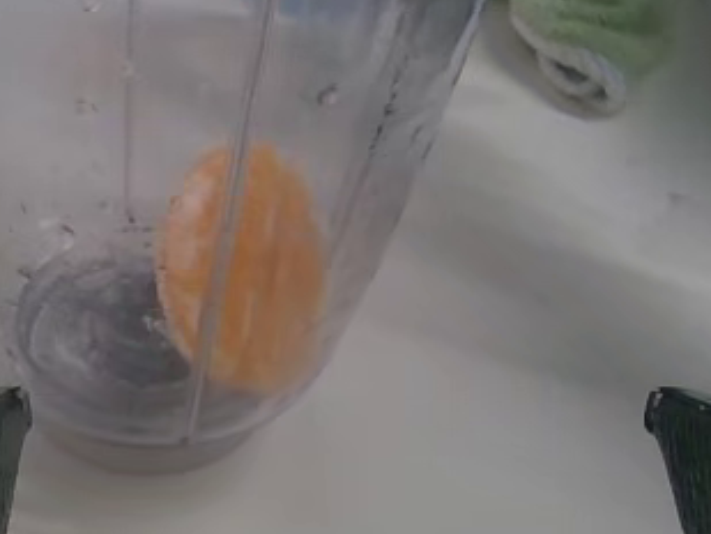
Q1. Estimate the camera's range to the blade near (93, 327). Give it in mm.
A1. 183 mm

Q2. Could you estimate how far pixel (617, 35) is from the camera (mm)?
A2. 462 mm

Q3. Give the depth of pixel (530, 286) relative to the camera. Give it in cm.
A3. 34 cm

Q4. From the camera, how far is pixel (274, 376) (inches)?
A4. 9 in

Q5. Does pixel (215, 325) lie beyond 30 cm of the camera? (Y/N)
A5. N

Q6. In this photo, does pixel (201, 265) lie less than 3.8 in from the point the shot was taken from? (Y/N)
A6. N

